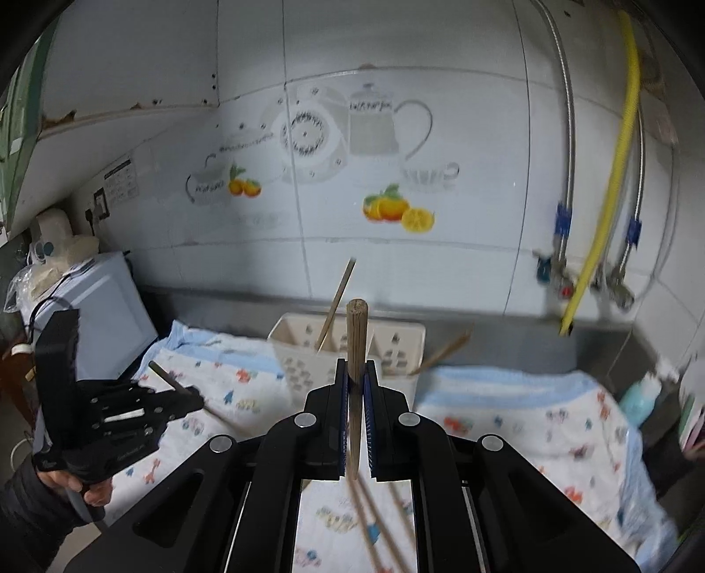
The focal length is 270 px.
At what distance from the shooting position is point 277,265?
0.454m

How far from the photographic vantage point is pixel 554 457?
10.42 inches

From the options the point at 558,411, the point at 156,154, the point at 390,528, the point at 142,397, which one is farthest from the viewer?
the point at 156,154

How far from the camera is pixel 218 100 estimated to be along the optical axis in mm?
310

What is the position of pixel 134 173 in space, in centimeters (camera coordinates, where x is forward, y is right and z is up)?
(41.1, -48.9, 28.4)

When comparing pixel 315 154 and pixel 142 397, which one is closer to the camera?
pixel 142 397

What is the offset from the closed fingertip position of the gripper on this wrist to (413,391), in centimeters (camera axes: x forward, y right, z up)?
(20.6, 8.0, -8.3)

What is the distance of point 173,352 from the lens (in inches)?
20.59

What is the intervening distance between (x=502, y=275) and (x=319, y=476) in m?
0.392

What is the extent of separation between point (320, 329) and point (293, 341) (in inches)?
2.00

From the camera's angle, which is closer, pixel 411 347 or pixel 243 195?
pixel 411 347

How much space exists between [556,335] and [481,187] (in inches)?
10.98

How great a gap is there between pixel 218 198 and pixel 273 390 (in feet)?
1.145

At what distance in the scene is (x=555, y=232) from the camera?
30.4cm

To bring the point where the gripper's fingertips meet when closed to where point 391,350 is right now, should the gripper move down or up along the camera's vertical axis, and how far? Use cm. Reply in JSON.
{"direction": "down", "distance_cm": 3.3}

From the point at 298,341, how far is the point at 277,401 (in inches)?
4.61

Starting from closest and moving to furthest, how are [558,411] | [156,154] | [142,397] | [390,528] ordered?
[142,397]
[390,528]
[558,411]
[156,154]

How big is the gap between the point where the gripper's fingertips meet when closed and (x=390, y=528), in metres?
0.263

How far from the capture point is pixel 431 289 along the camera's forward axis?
41.0 cm

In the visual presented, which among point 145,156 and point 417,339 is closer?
point 417,339

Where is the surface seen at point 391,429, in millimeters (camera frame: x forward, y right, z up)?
(79, 13, -42)

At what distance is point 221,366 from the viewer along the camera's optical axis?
19.34 inches

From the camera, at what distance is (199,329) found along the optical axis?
1.836ft

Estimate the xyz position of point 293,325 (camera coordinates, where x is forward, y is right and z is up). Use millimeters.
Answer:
(384, -84, -37)

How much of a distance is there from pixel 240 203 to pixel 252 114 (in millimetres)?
152

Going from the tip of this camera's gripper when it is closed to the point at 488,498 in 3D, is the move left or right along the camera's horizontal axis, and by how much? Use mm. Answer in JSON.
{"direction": "right", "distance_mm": 33}

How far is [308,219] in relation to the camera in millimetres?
397
